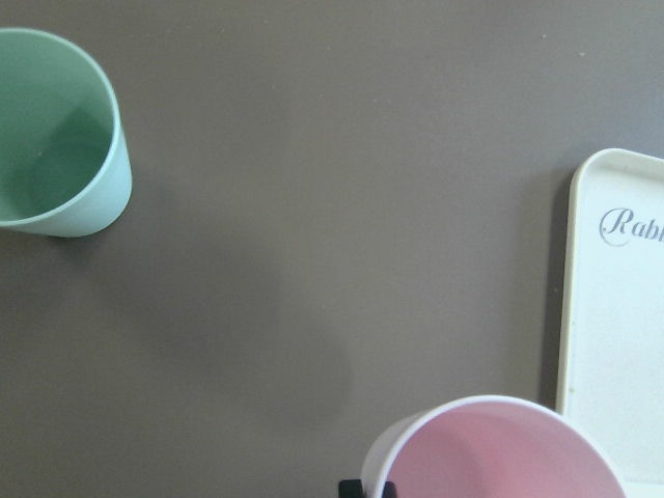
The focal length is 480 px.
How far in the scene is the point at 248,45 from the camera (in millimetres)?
290

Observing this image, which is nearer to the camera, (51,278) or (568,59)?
(51,278)

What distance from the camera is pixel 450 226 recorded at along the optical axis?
11.86 inches

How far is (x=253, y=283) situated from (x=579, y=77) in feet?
0.881

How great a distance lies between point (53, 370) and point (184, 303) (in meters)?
0.071

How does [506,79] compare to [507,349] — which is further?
[506,79]

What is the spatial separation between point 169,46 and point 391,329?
210mm

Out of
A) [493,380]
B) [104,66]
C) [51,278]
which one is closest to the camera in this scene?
[51,278]

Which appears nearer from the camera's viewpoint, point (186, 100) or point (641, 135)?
point (186, 100)

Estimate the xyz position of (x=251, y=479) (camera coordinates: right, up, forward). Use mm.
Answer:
(-43, -121, 255)

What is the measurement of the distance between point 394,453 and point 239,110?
0.681ft

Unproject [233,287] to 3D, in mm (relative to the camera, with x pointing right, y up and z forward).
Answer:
(-55, -20, 268)

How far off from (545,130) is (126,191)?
0.267 m

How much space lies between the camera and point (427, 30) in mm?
319

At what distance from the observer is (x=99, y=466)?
24.1 cm

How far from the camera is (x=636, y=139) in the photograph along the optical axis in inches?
13.46

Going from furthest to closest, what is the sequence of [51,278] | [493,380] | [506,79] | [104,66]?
[506,79]
[493,380]
[104,66]
[51,278]

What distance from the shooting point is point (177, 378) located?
255mm

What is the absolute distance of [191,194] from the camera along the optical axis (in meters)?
0.270

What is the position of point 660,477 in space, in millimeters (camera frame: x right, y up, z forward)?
(209, -144, 305)

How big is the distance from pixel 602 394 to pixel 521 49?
0.235 meters

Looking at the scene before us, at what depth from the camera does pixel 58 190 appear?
0.836 feet

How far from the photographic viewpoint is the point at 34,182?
25.3cm
